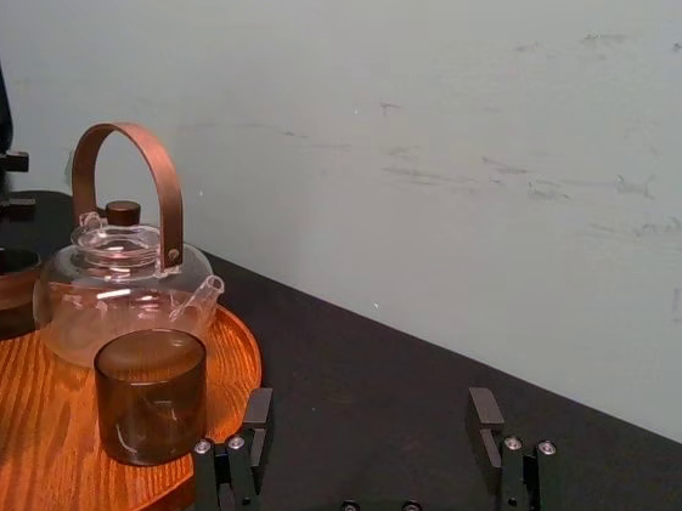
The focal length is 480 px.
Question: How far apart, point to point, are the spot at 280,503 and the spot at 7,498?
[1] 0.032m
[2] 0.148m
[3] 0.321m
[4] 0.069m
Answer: 2

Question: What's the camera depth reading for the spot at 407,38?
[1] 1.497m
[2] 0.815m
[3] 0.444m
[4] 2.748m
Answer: 3

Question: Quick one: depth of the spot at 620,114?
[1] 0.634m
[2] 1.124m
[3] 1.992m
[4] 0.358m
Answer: 4

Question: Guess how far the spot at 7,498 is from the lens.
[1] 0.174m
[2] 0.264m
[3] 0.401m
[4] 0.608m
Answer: 2

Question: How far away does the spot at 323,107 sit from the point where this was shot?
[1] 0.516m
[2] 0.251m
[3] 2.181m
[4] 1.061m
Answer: 1

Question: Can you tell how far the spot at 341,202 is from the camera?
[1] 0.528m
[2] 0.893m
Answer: 1

